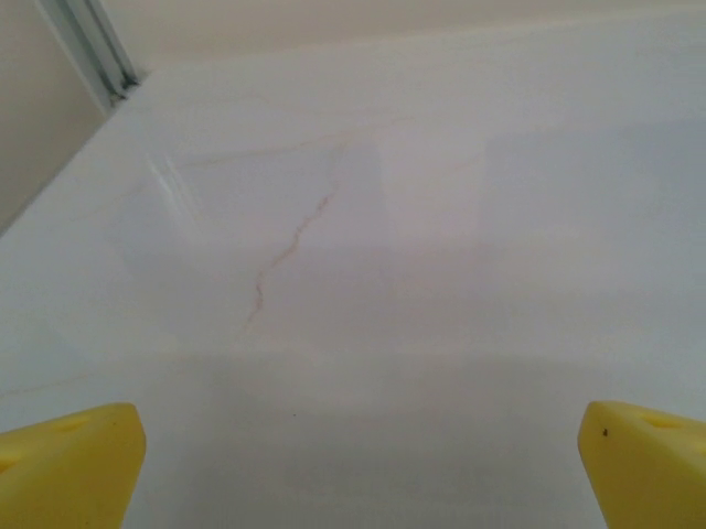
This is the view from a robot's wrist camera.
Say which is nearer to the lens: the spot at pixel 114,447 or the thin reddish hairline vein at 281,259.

The spot at pixel 114,447

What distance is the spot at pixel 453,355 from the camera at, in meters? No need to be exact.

About 0.17 m

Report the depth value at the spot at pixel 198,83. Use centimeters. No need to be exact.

About 39 cm

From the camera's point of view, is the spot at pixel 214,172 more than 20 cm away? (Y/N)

Y

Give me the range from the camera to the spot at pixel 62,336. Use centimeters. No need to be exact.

About 21 cm

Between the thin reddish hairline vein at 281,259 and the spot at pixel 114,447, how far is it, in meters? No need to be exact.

About 0.14 m

